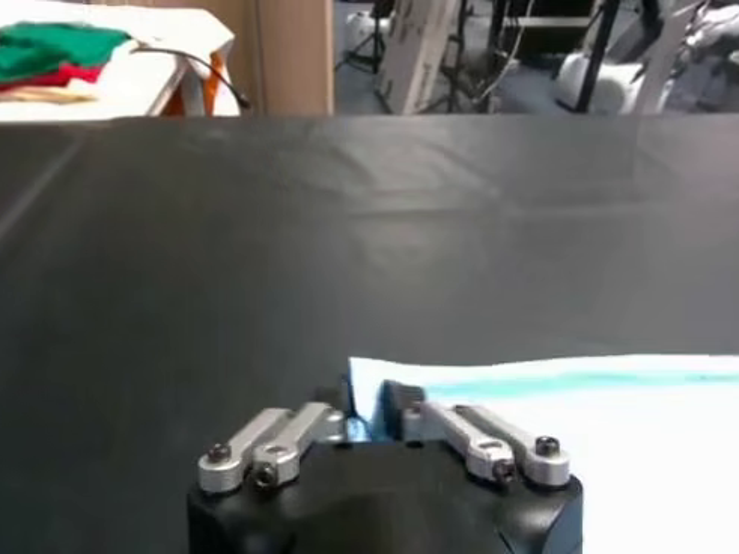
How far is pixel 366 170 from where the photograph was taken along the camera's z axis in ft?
1.353

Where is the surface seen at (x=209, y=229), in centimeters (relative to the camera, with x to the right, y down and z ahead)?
(-11.1, -3.3, 33.9)

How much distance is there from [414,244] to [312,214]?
3.11 inches

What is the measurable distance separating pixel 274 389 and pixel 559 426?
0.140 meters

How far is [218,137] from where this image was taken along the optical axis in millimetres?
455

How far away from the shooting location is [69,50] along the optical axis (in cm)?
55.2

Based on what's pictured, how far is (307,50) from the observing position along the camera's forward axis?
1.382 m

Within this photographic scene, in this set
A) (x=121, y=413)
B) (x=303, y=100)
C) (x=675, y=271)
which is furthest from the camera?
(x=303, y=100)

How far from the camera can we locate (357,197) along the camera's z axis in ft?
1.238

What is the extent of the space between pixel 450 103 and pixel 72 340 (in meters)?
2.106

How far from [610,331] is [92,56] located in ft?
2.005

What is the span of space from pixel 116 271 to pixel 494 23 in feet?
6.857

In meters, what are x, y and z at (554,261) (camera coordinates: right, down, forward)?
(0.119, -0.010, 0.325)

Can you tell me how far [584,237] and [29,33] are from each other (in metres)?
0.647

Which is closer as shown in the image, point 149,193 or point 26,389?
point 26,389

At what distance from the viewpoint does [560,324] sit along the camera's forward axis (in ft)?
0.915

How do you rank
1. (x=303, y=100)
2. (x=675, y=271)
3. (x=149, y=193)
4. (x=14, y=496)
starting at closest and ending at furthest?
(x=14, y=496) < (x=675, y=271) < (x=149, y=193) < (x=303, y=100)

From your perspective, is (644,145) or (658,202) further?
(644,145)

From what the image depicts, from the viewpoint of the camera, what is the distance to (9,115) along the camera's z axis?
1.580 ft

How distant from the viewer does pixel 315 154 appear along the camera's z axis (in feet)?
1.419

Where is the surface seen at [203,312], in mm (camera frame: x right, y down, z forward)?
(-94, 20, 275)

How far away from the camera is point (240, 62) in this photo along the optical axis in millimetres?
1698
